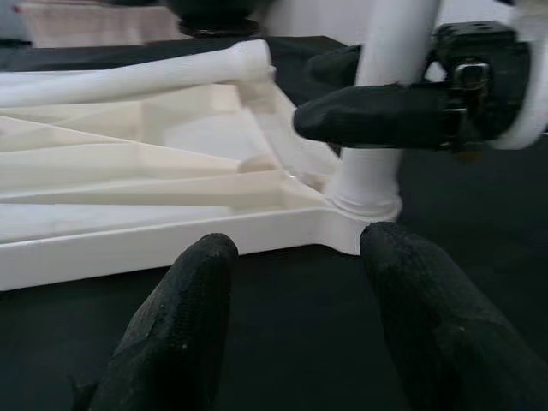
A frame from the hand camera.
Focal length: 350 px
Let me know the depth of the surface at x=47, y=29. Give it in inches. 44.4 inches
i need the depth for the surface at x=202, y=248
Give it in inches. 3.4 inches
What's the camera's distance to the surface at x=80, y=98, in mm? 405 millimetres
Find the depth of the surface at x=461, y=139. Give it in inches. 6.4 inches
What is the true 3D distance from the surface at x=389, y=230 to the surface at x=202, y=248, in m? 0.047 metres
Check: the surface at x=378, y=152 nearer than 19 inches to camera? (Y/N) Y
